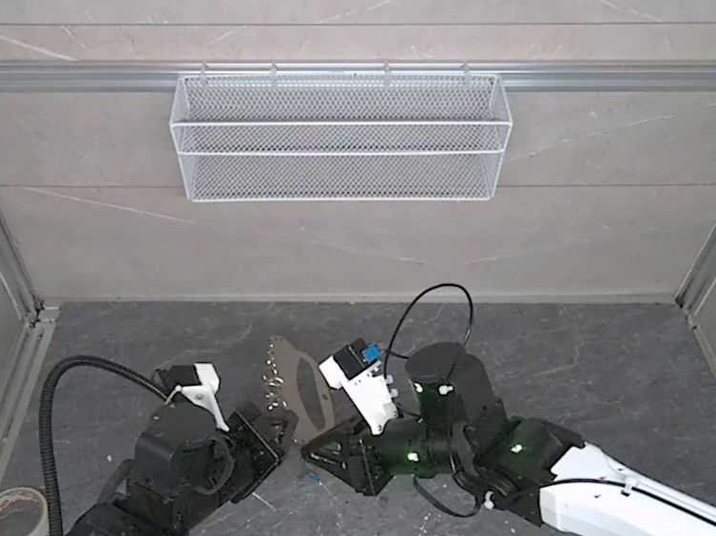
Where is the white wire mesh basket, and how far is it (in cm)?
(411, 144), 89.7 cm
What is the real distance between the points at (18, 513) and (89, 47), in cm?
64.1
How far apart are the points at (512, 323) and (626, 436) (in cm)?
27.0
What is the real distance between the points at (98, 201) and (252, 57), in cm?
35.0
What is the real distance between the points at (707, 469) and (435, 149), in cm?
61.7
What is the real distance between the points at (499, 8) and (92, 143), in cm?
59.7
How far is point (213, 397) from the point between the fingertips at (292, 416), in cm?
10.2
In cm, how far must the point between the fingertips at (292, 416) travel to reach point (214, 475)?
17.7
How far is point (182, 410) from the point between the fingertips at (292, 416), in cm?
19.6
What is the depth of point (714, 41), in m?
0.911
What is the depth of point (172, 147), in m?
0.884
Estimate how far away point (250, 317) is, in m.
1.206
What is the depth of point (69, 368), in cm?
62.4
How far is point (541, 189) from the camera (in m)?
1.088
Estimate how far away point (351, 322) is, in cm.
120.2
